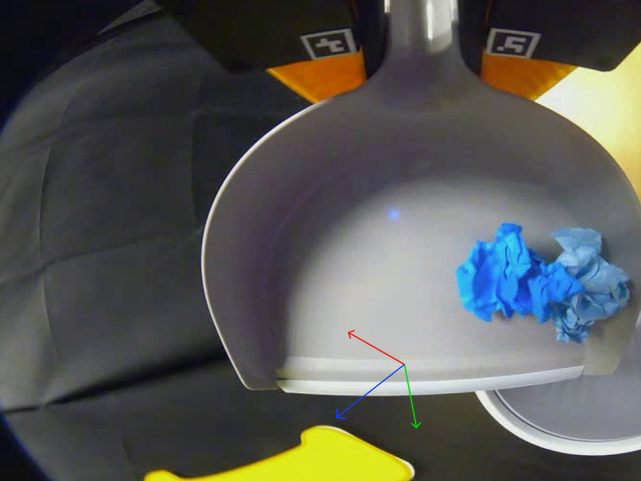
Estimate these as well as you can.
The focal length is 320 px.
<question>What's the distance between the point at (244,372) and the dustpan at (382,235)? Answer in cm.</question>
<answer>11.1 centimetres</answer>
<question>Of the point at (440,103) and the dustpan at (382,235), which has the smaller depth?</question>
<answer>the point at (440,103)</answer>
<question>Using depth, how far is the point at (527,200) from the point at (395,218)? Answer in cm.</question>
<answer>6.4 centimetres</answer>
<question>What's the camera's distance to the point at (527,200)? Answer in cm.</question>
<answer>11.7 centimetres</answer>
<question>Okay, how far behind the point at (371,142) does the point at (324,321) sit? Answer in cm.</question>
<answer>2.3 centimetres</answer>
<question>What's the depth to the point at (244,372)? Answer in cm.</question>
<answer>15.2 centimetres</answer>
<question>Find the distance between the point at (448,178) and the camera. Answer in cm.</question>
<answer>12.9 centimetres</answer>
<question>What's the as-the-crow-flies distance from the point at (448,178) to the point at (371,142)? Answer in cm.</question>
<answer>4.0 centimetres</answer>
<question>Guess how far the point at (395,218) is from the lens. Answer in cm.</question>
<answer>14.1 centimetres</answer>
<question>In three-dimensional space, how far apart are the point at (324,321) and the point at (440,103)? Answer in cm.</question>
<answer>12.4 centimetres</answer>
